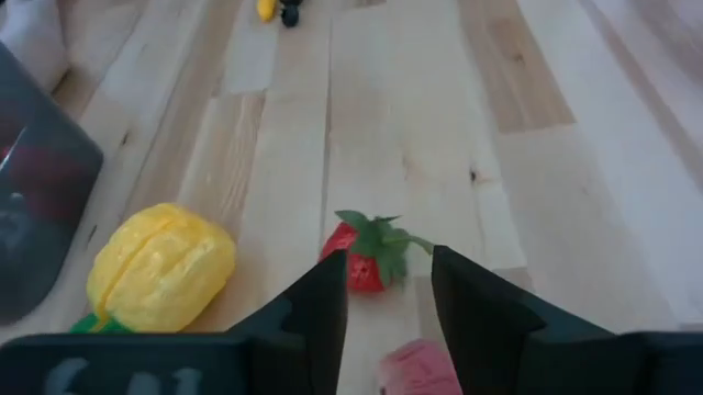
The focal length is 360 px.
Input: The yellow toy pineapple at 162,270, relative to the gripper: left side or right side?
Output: left
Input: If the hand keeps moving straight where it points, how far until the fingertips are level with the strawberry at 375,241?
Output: 3.4 centimetres
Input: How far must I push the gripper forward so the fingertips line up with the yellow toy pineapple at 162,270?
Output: 1.9 centimetres
